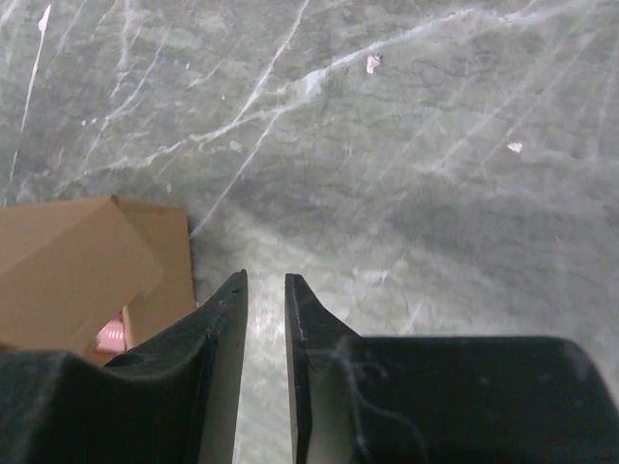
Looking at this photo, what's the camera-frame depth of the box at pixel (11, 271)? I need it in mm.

155 mm.

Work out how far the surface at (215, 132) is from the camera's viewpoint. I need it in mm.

244 mm.

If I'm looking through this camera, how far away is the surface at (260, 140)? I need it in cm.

23.2 cm.

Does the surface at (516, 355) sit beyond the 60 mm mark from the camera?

No.

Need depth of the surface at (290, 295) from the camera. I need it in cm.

11.7 cm.

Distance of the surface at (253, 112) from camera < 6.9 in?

No.

